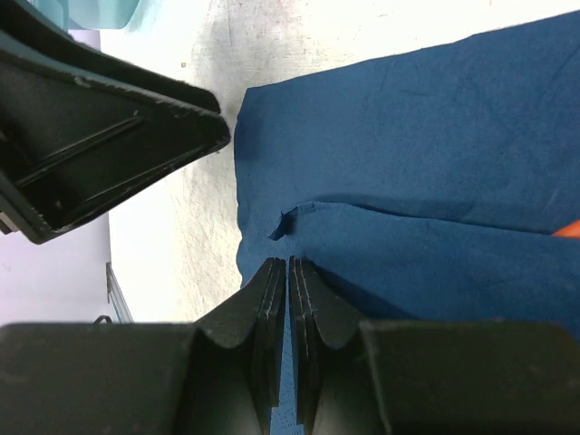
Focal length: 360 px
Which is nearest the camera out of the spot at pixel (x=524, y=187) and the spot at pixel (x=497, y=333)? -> spot at pixel (x=497, y=333)
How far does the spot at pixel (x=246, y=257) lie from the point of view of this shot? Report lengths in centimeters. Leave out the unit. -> 18
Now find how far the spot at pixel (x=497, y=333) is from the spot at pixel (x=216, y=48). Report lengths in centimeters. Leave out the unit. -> 22
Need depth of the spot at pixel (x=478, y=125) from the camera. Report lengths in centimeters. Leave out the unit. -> 9
